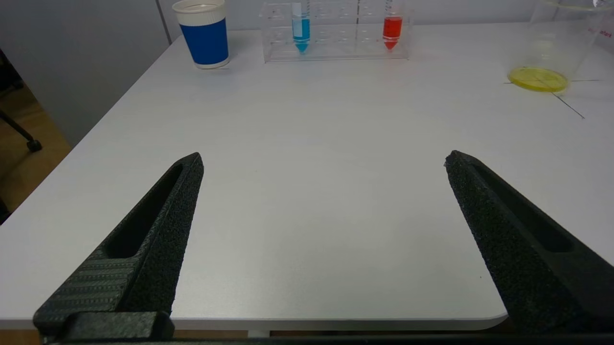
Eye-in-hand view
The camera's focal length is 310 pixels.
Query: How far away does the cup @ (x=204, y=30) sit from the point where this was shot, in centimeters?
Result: about 46.6 centimeters
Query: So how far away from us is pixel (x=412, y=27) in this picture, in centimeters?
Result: about 62.5 centimeters
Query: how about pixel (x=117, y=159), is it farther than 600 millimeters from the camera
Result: no
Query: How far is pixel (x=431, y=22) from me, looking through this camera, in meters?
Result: about 0.645 meters
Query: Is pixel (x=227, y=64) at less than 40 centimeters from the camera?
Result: no
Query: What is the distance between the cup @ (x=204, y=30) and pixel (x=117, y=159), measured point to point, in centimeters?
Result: about 23.9 centimeters
